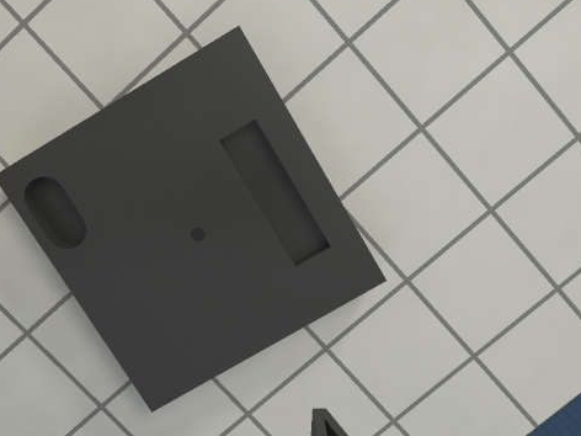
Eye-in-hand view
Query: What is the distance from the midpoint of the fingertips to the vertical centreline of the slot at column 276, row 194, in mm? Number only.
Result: 40
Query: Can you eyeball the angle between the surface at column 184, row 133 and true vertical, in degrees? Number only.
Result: 90
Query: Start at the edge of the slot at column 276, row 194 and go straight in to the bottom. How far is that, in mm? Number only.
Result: 9
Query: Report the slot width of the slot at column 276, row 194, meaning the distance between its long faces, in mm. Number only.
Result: 19
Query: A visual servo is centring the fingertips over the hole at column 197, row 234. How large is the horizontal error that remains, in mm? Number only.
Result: 7
